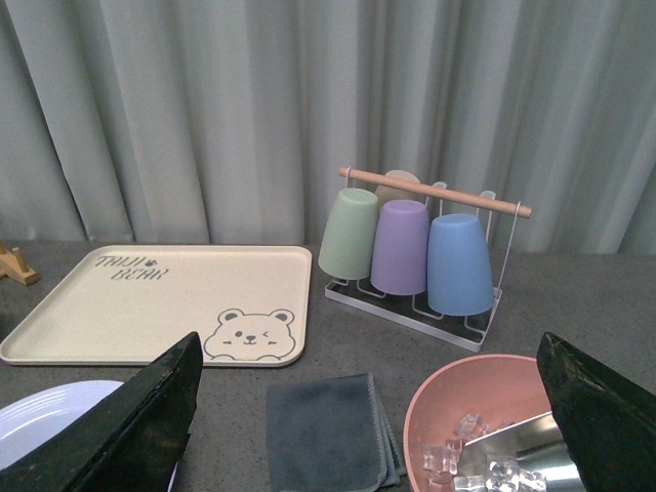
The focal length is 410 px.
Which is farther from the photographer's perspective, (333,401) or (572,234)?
(572,234)

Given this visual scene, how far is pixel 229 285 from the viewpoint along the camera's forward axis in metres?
0.63

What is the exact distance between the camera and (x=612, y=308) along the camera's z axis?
590 millimetres

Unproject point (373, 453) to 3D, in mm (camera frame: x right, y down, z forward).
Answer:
(42, 191, 383)

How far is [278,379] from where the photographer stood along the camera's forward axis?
47.4 centimetres

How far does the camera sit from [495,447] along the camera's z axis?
0.34 meters

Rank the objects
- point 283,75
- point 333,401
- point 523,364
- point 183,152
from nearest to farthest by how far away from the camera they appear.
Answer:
point 523,364, point 333,401, point 283,75, point 183,152

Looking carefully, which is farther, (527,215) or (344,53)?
(344,53)

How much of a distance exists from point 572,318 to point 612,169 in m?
0.28

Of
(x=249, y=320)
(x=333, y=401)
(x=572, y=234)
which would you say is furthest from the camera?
(x=572, y=234)

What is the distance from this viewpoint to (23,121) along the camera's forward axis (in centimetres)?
63.3

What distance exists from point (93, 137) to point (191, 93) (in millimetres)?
177

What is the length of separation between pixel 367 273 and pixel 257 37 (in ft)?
1.19

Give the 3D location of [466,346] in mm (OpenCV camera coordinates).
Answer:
(175, 122, 517)

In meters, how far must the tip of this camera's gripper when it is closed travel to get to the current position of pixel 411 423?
0.26

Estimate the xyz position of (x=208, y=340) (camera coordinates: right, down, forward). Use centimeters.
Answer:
(-15.6, 11.6, 52.7)

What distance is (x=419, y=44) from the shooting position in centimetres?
59.3

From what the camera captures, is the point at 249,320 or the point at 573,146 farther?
the point at 573,146

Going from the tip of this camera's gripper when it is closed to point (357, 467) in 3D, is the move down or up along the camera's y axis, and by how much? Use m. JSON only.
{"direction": "down", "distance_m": 0.177}

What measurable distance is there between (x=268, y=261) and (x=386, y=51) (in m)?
0.38

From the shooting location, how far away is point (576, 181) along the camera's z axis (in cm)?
68.8

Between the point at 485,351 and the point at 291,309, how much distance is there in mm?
265

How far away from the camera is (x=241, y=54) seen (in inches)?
22.63

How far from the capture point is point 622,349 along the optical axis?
0.52m

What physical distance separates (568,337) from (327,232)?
1.147 feet

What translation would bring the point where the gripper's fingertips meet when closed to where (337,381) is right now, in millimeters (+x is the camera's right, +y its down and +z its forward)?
(2, 123, 354)

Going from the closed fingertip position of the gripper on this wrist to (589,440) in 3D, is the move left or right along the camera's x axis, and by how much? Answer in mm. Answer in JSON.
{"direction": "right", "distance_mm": 46}
